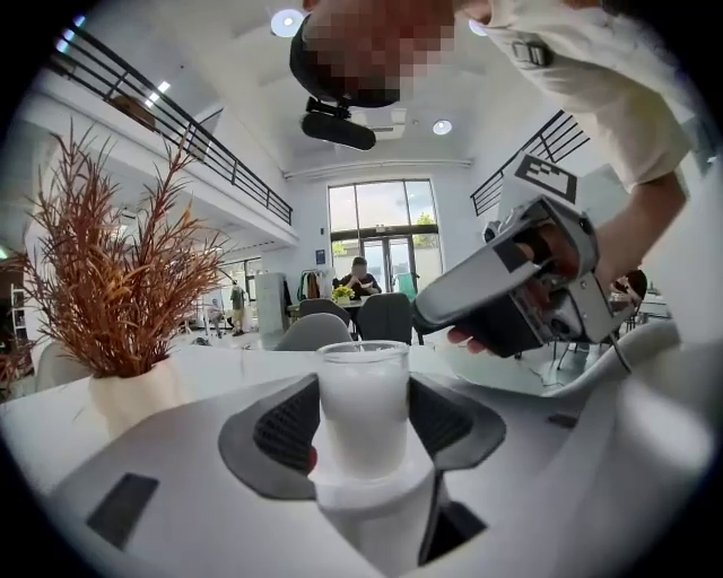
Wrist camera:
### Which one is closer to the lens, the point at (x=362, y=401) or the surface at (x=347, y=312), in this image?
the point at (x=362, y=401)

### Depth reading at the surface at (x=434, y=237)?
approx. 5.10 m

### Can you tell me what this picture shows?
A fisheye view shows gripper jaws around a clear container with something white in it, while a person wearing a head-mounted device leans over holding another handheld device in a bright room with tables, chairs and a plant.

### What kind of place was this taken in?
It was taken in a bright, high-ceilinged indoor space with white walls, tables, chairs and railed upper levels.

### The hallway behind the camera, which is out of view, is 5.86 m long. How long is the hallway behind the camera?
The hallway behind the camera is 5.86 m long.

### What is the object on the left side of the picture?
It is a reddish-brown plant in a pale pot.

